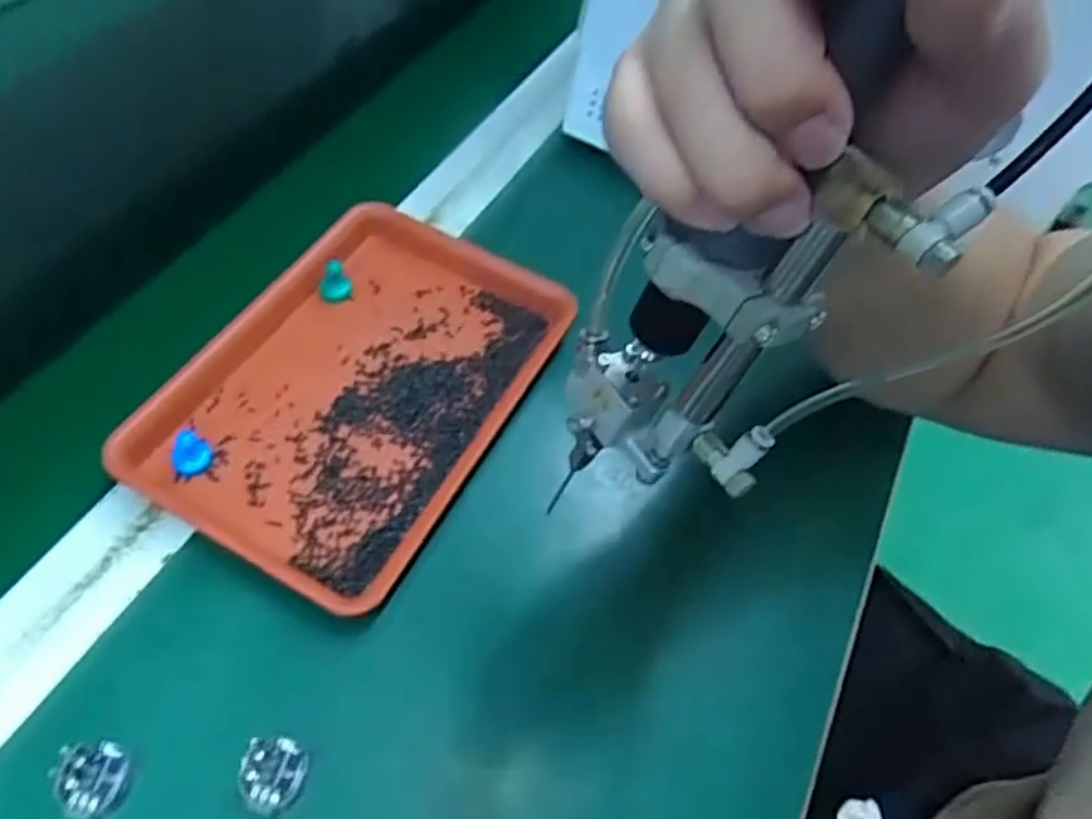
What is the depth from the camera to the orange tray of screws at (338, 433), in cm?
42.1
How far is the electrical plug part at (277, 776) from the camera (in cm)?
31.6
